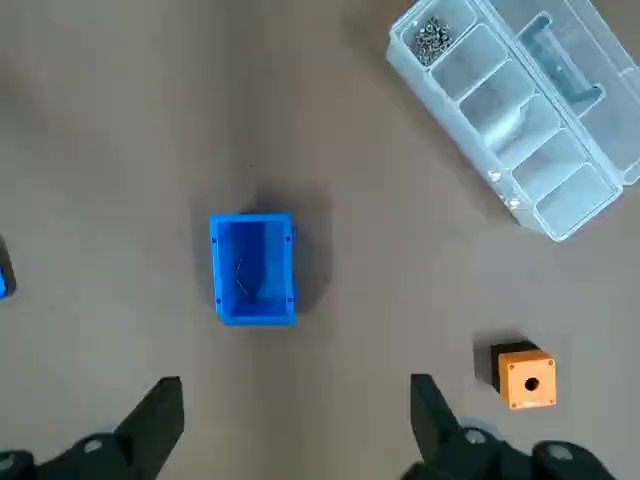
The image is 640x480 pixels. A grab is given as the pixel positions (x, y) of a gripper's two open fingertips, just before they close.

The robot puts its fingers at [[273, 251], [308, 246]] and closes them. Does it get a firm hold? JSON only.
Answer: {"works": true}

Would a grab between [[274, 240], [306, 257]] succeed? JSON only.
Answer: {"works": false, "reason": "off_balance"}

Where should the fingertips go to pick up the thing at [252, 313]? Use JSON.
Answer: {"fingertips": [[205, 269], [241, 269]]}

